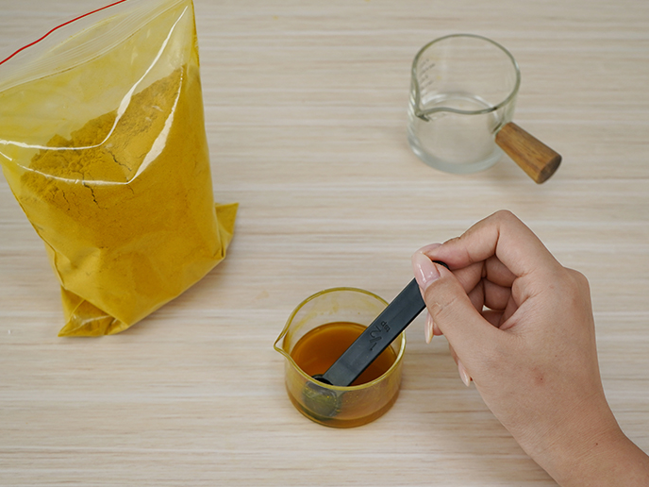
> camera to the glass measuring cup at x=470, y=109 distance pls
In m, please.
Around 0.497 meters.
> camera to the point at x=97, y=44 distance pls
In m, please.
Around 0.364 meters.
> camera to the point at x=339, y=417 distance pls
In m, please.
Around 0.376 meters.
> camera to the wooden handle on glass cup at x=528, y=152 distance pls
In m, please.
Around 0.443 meters.
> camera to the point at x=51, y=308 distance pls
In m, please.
Around 0.422 meters.
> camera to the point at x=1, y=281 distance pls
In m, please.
Around 0.430 meters.
